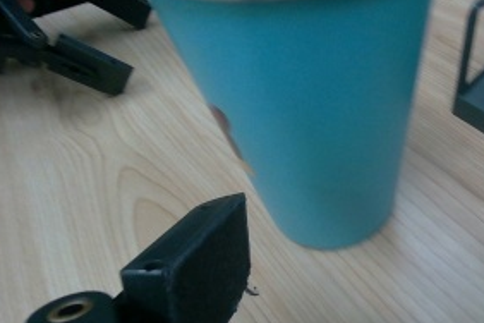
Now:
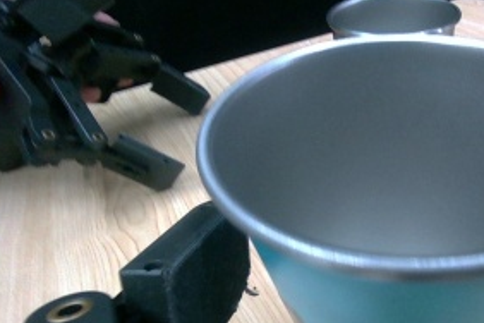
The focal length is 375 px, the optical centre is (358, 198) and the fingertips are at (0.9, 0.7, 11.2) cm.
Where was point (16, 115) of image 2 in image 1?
out of view
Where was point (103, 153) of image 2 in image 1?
[46, 52]
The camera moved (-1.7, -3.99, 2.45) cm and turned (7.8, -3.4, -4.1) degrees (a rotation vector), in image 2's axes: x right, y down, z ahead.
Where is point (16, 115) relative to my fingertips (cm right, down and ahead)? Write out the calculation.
Match in image 1: out of view, so can't triangulate
Depth by eye ~ 19.1 cm
Right of the camera ~ -17.6 cm
Down from the camera ~ -4.3 cm
Offset = (right, down, depth) - fingertips = (-17.6, -4.3, 19.1) - (0.9, 0.7, 11.2) = (-18.5, -5.0, 7.9) cm
Would closing now pinch that exact spot? no
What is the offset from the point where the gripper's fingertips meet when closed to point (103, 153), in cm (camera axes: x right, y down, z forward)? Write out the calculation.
Match in image 1: (46, 52)
Lens distortion: small
Corrected for the turn = (46, 52) rotated by (-7.8, 3.4, 4.1) degrees = (103, 94)
Parallax in y = 94 - 153 = -59 px
Pixels from centre = 94 - 198 = -104 px
Depth = (focal length * move down - pixels from centre * move ahead) / parallax = (375 * (-3.99) - (-104) * 2.45) / (-59) = (-1496.25 - (-254.8)) / (-59) = -1241.45 / (-59) = 21.0 cm
Right of the camera = (x - centre x) * depth / focal length = (103 - 358) * 21.0 / 375 = -14.3 cm
Down from the camera = (y - centre y) * depth / focal length = (153 - 198) * 21.0 / 375 = -2.5 cm
Offset = (right, down, depth) - fingertips = (-14.3, -2.5, 21.0) - (0.9, 0.7, 11.2) = (-15.2, -3.2, 9.8) cm
Would closing now pinch that exact spot? no
